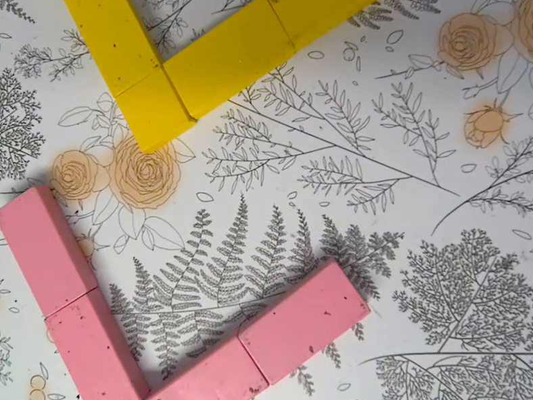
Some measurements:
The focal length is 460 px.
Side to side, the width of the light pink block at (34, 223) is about 3.3cm.
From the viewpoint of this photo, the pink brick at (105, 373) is 24.1cm away.
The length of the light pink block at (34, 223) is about 6.0cm.
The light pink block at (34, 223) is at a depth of 24.6cm.
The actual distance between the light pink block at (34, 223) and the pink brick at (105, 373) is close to 8.4cm.
